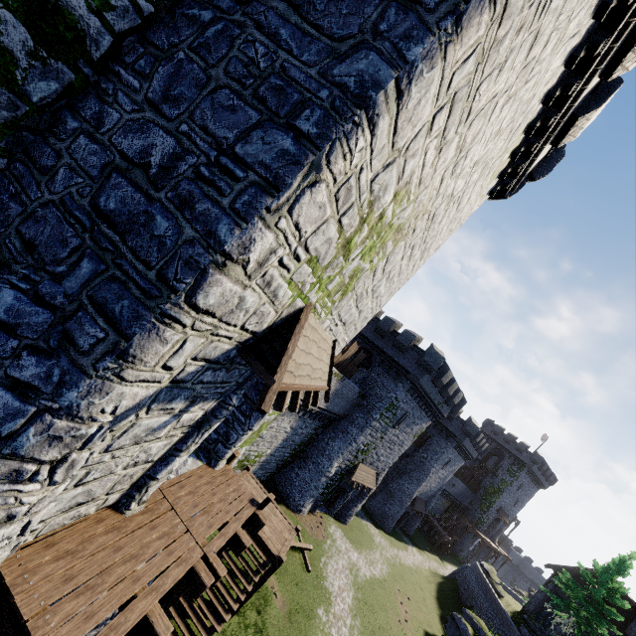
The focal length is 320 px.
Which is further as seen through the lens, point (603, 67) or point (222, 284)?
point (603, 67)

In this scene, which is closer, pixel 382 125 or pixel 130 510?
pixel 382 125

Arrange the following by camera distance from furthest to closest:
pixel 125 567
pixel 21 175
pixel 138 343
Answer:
pixel 125 567, pixel 21 175, pixel 138 343

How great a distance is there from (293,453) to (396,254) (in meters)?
21.5

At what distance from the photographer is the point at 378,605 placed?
77.6 ft

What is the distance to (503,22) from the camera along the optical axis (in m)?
3.92

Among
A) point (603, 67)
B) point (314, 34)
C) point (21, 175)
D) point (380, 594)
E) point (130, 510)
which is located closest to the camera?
point (314, 34)

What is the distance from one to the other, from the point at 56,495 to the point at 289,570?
20.1m

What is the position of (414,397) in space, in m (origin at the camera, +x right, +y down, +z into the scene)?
(8.51, 6.94, 27.94)

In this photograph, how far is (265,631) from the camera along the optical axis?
14273mm

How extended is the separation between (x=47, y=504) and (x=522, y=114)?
11559mm

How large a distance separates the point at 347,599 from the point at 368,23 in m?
28.3

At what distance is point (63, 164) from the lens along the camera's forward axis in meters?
3.67

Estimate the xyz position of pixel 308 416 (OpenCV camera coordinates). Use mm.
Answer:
(-666, 6972, 22422)

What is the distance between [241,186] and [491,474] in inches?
2828

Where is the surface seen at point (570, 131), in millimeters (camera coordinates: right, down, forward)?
(8326, -6134, 10469)

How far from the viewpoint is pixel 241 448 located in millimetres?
11711

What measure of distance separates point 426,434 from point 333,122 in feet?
147

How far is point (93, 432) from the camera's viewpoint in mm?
3488

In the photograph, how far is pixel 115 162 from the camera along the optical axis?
3.55 m

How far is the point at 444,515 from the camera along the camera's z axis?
50969 millimetres

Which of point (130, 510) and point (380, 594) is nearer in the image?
point (130, 510)

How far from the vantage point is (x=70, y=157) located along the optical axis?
368 centimetres
